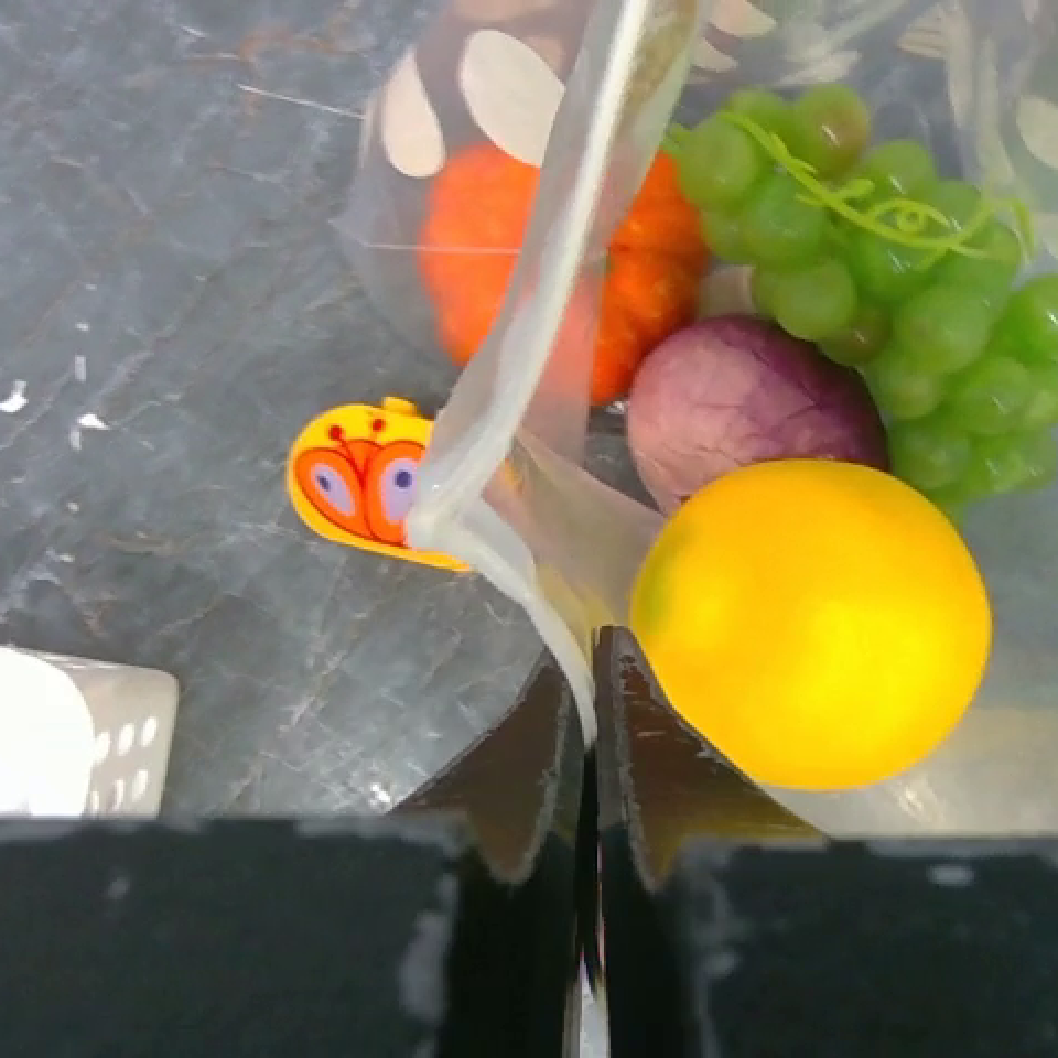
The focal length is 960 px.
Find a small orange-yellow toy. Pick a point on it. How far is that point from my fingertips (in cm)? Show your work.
Where the fingertips would meet: at (595, 651), depth ≈ 14.9 cm
Small orange-yellow toy: at (355, 452), depth ≈ 26.1 cm
Ahead = object depth − fingertip depth = 26.1 − 14.9 = 11.2 cm
Right of the fingertips ≈ -6.7 cm
Down from the fingertips ≈ -4.0 cm
Total distance = √(ahead² + right² + down²) = √(11.2² + (-6.7)² + (-4.0)²) = 13.7 cm
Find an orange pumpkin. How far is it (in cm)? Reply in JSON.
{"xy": [653, 230], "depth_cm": 22.7}
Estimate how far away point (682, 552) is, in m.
0.186
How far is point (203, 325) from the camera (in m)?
0.295
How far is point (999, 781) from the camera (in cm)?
29.1
